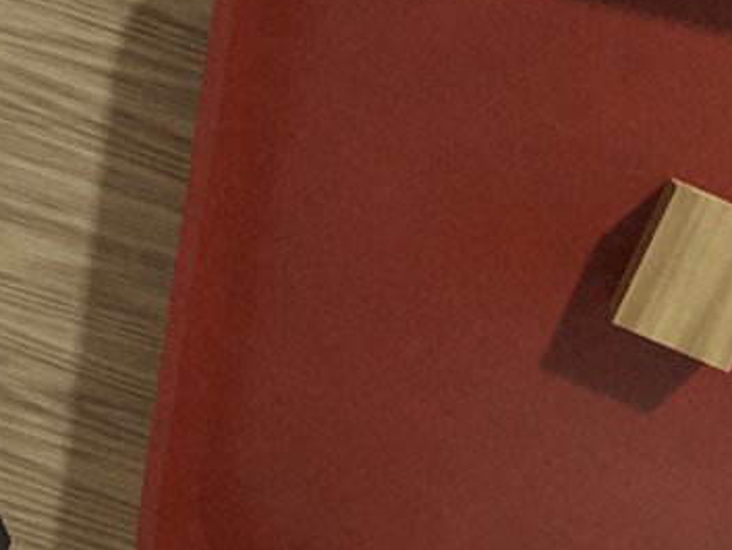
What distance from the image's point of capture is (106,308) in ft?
1.058

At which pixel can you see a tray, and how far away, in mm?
(587,474), 298 mm

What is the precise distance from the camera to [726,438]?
28.6 cm

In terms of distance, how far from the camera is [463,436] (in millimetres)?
304

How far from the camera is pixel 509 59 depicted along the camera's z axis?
0.902 feet

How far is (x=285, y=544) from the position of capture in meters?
0.326

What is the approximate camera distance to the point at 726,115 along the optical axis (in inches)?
10.45

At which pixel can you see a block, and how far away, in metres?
[701,275], 0.257 metres

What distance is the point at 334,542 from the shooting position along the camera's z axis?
32.2cm
